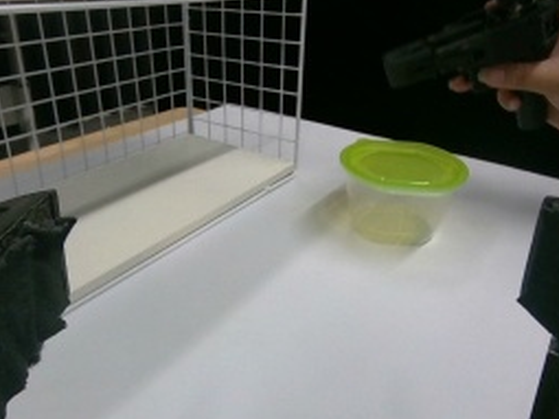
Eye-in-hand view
estimated depth of pixel (x=95, y=248)	14.0 in.
estimated depth of pixel (x=454, y=332)	12.4 in.
estimated depth of pixel (x=277, y=240)	15.9 in.
estimated depth of pixel (x=143, y=323)	12.0 in.
estimated depth of pixel (x=472, y=389)	10.9 in.
estimated depth of pixel (x=476, y=187)	20.3 in.
pixel (x=18, y=115) distance to camera	19.3 in.
